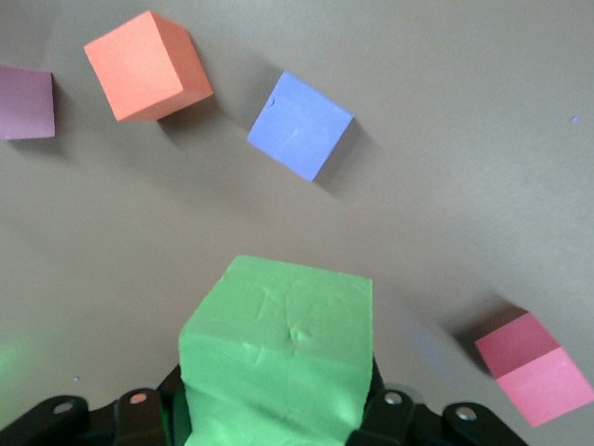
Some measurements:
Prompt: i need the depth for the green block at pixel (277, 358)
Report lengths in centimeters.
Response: Roughly 11.5cm.

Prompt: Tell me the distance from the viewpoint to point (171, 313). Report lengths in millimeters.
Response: Roughly 420mm.

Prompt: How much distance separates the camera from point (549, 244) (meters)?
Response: Roughly 0.342m.

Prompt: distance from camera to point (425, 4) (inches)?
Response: Roughly 12.0in.

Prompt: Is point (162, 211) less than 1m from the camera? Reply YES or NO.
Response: YES.

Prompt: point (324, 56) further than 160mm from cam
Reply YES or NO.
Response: YES.

